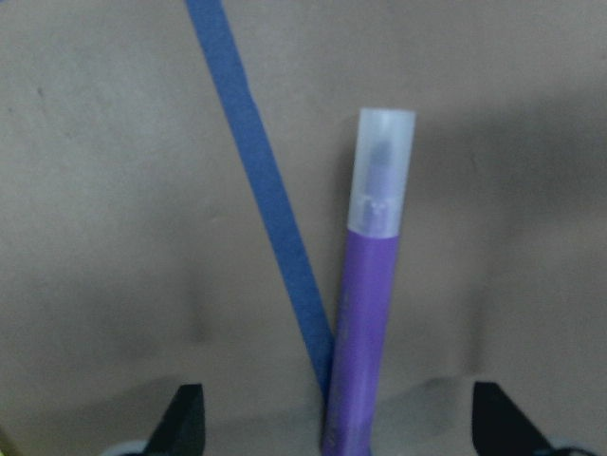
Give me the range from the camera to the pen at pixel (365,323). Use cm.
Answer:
Roughly 13.8 centimeters.
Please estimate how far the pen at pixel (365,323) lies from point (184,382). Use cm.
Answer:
About 7.1 centimeters, straight-line.
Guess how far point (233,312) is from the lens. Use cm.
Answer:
About 15.0 centimeters from the camera.
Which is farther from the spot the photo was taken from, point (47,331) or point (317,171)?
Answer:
The farther one is point (47,331).
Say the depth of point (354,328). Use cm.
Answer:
Depth: 14.0 centimeters.
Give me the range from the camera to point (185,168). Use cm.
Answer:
Somewhere near 13.8 centimeters.
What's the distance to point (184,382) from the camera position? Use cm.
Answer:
The depth is 15.9 centimeters.
